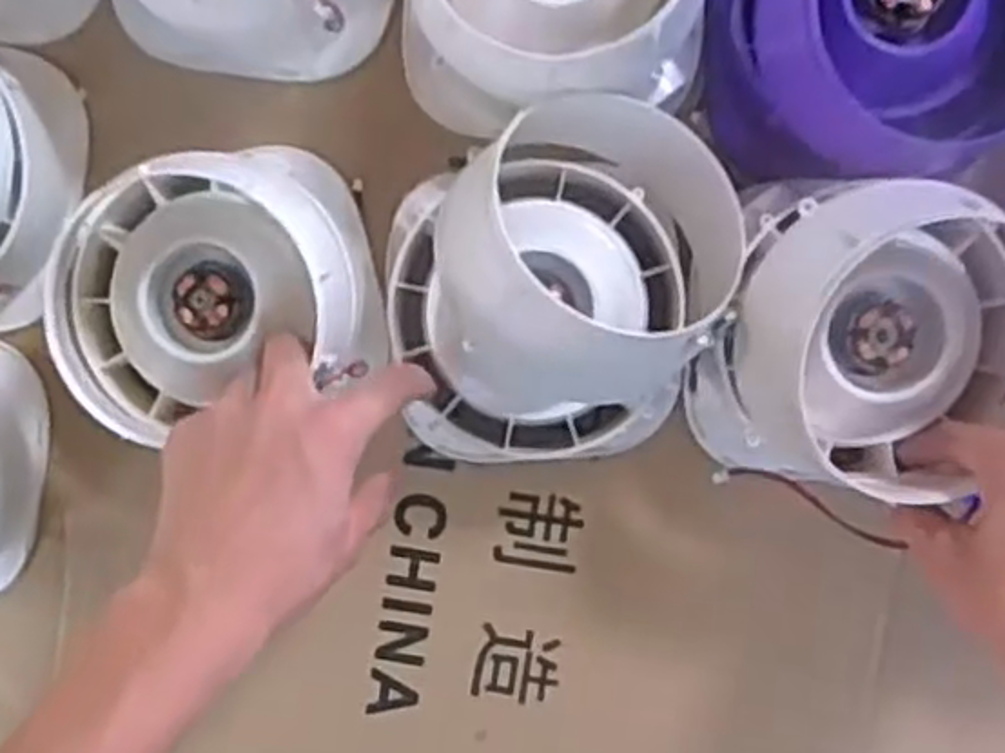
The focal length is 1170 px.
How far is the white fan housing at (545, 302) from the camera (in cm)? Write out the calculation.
Opposite edges: (567, 96), (567, 459)
Physical size ≈ 15.7 cm
Apparent size = 459 - 96 = 363 px
Depth = focal length · physical size / apparent size = 1170 · 15.7 / 363 = 50.6 cm
